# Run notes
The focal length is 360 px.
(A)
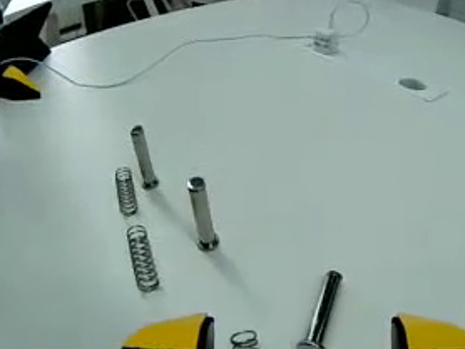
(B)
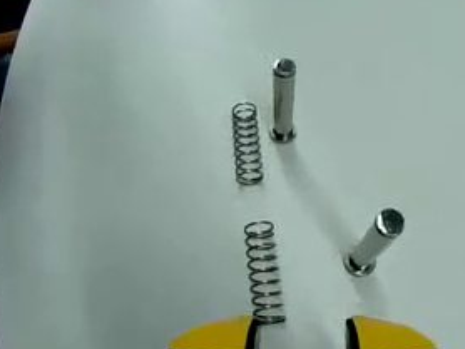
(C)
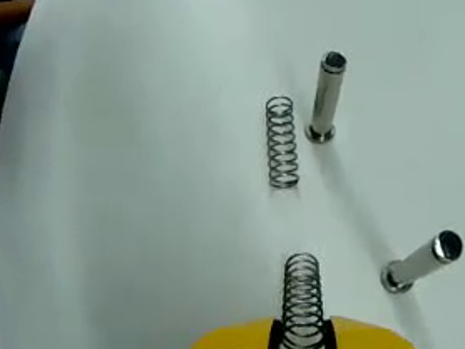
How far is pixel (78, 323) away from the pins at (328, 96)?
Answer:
17.1cm
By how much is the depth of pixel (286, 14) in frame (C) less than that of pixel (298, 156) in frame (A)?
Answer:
8.3cm
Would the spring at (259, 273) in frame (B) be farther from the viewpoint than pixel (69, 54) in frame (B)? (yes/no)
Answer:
no
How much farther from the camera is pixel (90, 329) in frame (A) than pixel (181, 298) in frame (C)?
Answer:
4.3cm
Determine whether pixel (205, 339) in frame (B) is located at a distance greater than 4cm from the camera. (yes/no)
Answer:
yes
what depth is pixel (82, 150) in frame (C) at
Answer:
20.8cm
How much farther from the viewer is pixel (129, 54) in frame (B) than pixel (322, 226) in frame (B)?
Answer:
8.8cm
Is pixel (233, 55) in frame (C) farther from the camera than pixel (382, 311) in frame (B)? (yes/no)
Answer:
yes
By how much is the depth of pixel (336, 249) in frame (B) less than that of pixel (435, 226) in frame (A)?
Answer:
6.5cm
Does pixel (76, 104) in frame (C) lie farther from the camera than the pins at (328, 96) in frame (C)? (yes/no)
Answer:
yes
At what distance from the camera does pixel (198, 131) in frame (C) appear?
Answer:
20.5cm
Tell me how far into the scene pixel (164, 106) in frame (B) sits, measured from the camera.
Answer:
24.0cm
